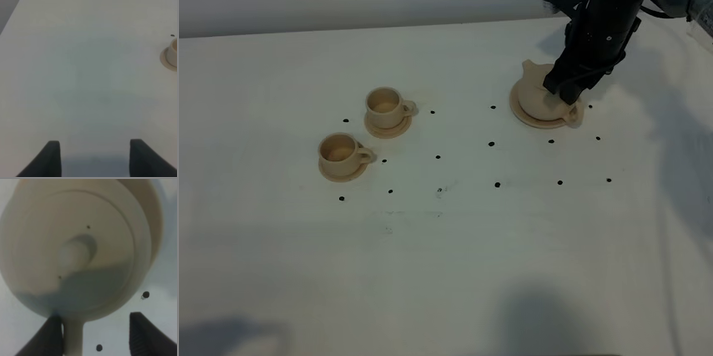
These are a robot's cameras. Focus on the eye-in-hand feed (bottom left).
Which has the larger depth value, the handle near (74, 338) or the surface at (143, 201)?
the surface at (143, 201)
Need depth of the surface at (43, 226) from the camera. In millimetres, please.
roughly 110 mm
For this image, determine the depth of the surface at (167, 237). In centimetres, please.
roughly 17.0 cm
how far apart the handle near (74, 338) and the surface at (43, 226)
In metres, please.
roughly 0.059 m
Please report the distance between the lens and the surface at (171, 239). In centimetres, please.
roughly 17.0 cm
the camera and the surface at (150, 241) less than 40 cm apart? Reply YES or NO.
YES
